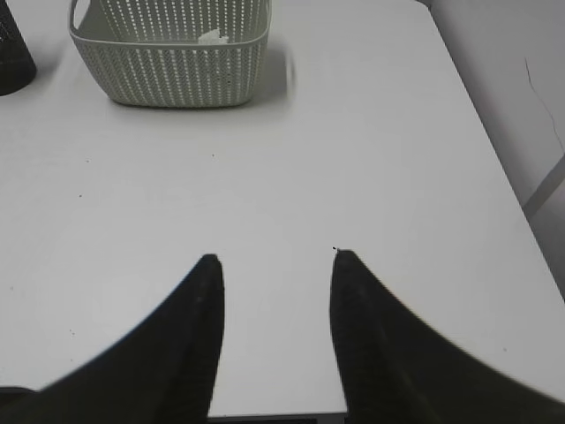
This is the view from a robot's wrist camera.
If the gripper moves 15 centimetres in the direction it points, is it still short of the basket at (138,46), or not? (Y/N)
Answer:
Y
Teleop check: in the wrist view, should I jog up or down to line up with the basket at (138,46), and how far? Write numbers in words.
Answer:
Up three centimetres
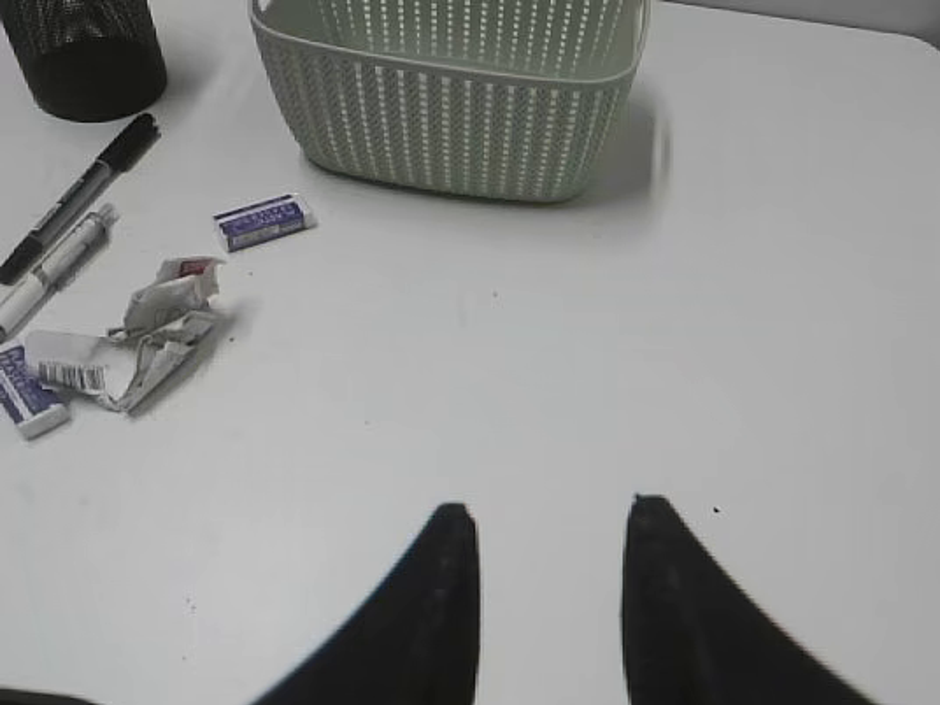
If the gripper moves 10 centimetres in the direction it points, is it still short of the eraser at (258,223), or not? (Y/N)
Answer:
Y
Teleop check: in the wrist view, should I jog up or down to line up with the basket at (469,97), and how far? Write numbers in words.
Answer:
Up three centimetres
